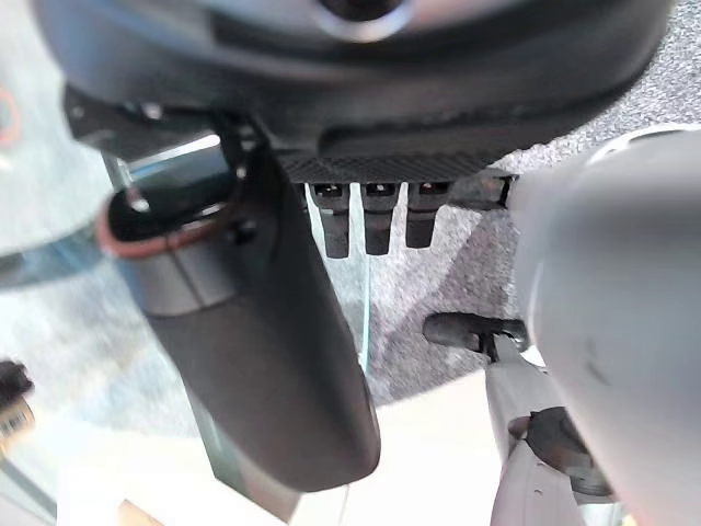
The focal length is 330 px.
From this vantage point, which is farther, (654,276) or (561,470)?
(561,470)

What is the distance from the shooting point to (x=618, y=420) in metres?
0.136

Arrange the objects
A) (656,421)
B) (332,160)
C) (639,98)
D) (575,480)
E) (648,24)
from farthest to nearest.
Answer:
(639,98) → (575,480) → (656,421) → (332,160) → (648,24)

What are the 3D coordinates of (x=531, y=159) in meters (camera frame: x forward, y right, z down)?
(0.584, 0.319, -0.200)

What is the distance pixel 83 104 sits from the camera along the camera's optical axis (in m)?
0.051

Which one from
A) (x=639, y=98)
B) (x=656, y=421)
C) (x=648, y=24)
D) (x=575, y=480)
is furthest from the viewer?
(x=639, y=98)

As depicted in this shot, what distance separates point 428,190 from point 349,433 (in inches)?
3.50

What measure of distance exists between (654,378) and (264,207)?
150 millimetres

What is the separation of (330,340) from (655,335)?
0.424 ft

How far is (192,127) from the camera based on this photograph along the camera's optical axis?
0.188 ft

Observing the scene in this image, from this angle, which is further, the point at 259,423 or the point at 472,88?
the point at 259,423

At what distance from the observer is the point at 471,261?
606 millimetres

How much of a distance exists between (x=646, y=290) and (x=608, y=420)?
0.186ft

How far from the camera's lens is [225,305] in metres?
0.060

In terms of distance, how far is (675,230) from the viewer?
0.448 ft

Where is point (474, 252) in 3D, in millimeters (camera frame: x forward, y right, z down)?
(599, 226, -38)

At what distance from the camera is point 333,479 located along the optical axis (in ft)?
0.307

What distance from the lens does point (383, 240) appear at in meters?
0.183

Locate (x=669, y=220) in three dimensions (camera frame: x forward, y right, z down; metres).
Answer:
(0.142, 0.138, -0.023)

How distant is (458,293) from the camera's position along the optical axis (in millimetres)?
629

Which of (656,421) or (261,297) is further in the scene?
(656,421)

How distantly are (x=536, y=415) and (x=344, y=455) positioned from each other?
0.332 m

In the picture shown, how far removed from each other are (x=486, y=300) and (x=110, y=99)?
643mm
